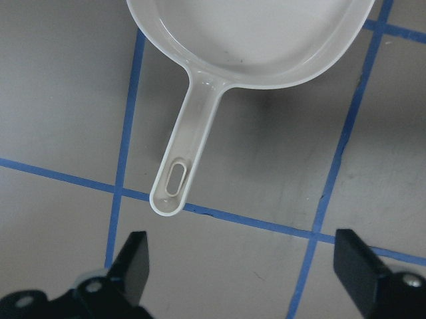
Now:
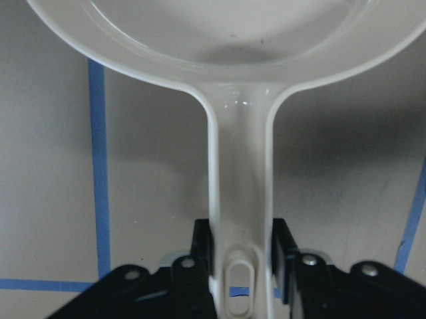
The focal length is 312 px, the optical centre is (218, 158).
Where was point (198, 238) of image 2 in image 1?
on the gripper
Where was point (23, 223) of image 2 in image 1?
[77, 136]
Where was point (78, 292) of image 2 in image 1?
[100, 189]
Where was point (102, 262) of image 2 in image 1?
[119, 171]
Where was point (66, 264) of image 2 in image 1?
[97, 169]
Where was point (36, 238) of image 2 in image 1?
[83, 147]
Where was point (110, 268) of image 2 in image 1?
[124, 176]
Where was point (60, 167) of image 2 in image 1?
[107, 103]
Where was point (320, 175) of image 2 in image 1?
[266, 135]
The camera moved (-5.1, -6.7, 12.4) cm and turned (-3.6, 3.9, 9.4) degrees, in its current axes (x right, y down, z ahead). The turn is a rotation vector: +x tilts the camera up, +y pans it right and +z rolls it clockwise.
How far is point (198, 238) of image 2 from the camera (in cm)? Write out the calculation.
In image 1: it moves with the camera, so can't triangulate
Depth by eye ≈ 13.2 cm
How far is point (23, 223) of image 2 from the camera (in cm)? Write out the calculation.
In image 1: (77, 136)
Lens distortion: small
Corrected for the turn = (77, 136) rotated by (3.6, -3.9, -9.4) degrees = (47, 141)
Parallax in y = 141 - 223 = -82 px
Pixels from centre = 141 - 158 = -17 px
Depth = (focal length * move down - pixels from centre * move ahead) / parallax = (312 * (-6.7) - (-17) * 12.4) / (-82) = (-2090.4 - (-210.8)) / (-82) = -1879.6 / (-82) = 22.9 cm
